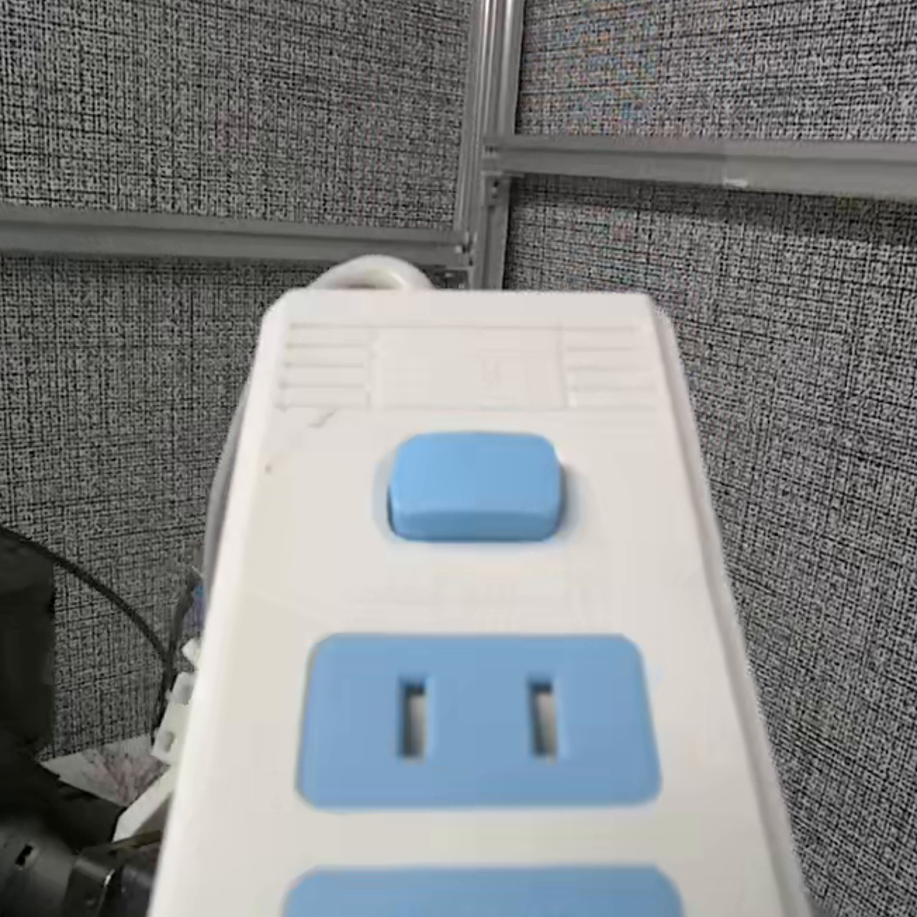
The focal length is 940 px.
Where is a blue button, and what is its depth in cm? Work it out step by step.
Location: (478, 485)
Edges: (390, 486), (561, 486)
Span in the image = 561 - 390 = 171 px
Real span ≈ 2.0 cm
Distance = focal length × real span / span in the image = 940 × 2.0 / 171 = 11.0 cm
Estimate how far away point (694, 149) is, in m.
0.690
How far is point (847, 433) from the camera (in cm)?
64.7
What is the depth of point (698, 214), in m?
0.741
